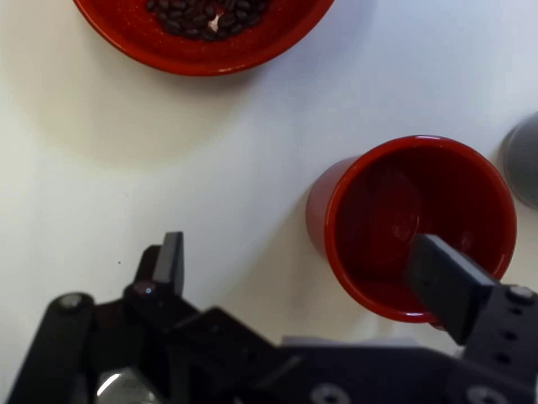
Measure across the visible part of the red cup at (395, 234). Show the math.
True size: about 8.9 cm
Edge pixels: (335, 274), (495, 169)
Apparent size = sqrt((495 - 335)^2 + (274 - 169)^2) = 191 px
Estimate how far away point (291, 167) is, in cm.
28.0
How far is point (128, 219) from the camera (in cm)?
28.7
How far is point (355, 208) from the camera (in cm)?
27.7
